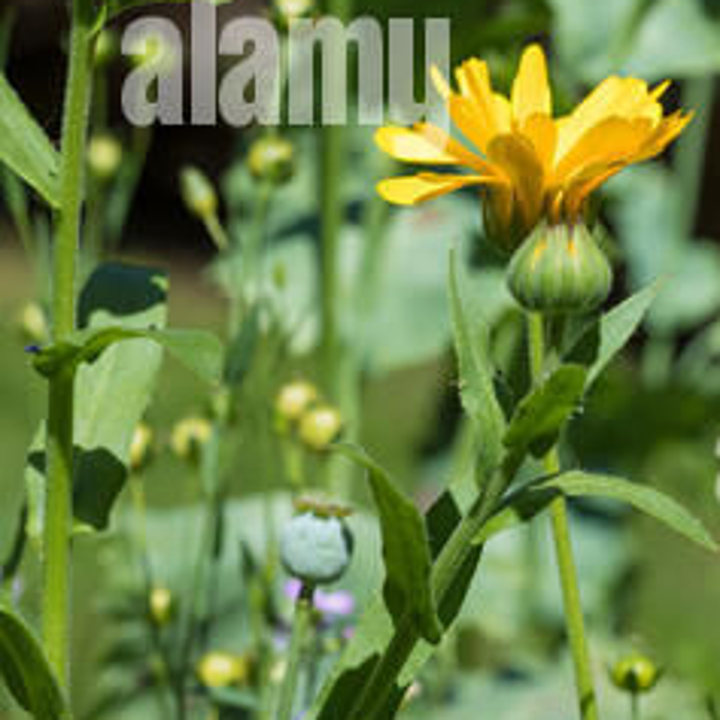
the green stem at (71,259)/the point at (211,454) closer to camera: The green stem at (71,259)
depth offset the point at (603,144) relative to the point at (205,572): -28.6 cm
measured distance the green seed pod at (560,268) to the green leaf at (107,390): 9.5 cm
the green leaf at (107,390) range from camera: 52.8 cm
